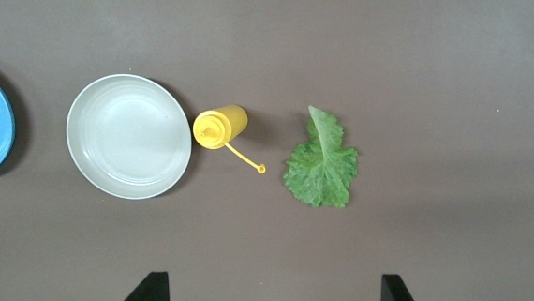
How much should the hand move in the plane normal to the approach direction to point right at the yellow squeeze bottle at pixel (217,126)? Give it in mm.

left 86 / up 57

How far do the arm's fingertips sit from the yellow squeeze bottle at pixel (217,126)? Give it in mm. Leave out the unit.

293

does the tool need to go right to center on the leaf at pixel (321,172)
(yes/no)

yes

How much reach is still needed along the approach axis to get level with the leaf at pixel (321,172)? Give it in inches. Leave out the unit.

16.1

